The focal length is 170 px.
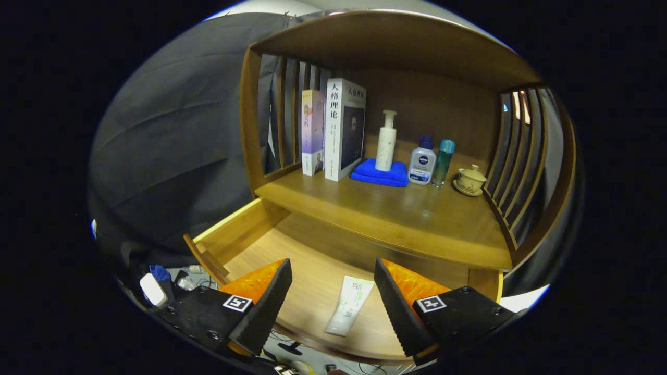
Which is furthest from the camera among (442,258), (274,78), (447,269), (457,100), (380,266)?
(274,78)

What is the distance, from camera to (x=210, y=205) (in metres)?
0.699

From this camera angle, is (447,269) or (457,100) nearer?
(447,269)

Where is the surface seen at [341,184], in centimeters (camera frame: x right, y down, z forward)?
(0.8, -2.7, 38.1)

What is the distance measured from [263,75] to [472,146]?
3.201 ft

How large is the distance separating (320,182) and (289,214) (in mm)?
140

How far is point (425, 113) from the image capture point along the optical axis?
384 millimetres

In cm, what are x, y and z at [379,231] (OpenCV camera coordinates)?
(6.2, 6.3, 24.3)

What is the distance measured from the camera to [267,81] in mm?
630

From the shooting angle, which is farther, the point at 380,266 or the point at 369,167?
the point at 369,167

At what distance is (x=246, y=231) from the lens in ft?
1.040

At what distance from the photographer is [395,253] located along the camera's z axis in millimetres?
336

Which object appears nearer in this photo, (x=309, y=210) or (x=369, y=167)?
(x=309, y=210)

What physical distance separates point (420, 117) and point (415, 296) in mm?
490

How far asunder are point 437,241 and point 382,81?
0.497 metres

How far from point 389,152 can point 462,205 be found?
0.753 feet

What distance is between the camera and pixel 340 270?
0.296 m

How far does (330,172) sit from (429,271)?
1.103ft

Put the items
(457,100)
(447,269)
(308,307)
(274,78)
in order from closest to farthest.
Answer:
(308,307) → (447,269) → (457,100) → (274,78)

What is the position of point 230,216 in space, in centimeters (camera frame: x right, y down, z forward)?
(-21.2, 5.0, 28.7)

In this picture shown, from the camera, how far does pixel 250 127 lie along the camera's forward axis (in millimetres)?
275

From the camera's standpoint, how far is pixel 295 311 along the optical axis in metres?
0.209

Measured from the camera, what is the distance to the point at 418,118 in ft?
1.320
